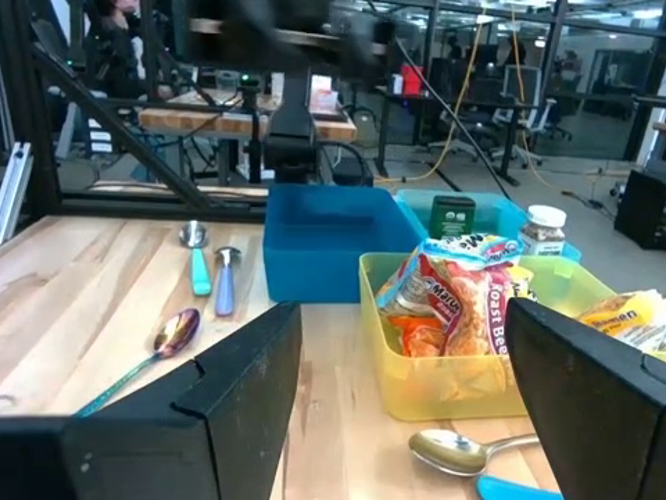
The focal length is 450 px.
<question>What is the distance that the fingertips are from the iridescent spoon near (176, 332)? In cm, please. Digits only.</question>
<answer>36.3</answer>
